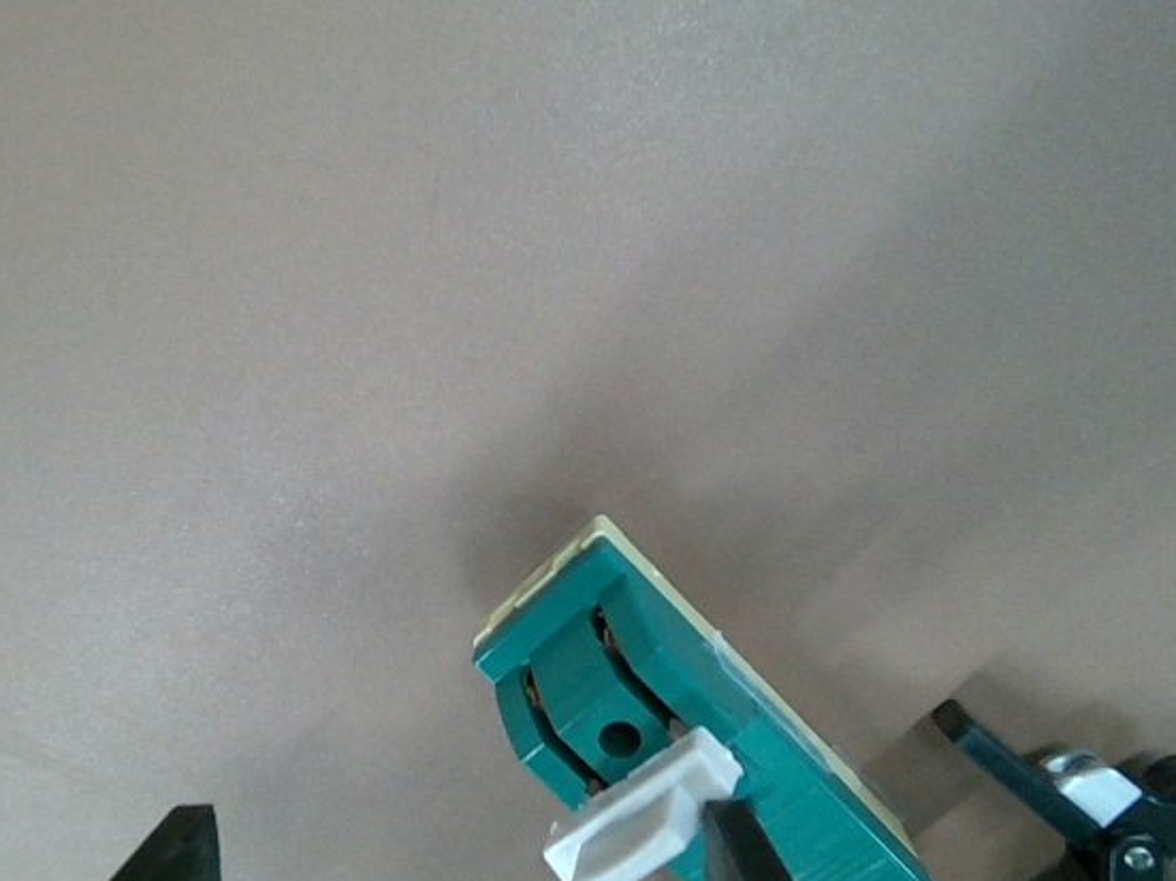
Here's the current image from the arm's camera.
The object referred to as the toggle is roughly 1.7 inches long.
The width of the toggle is 0.7 inches.
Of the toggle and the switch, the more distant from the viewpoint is the switch.
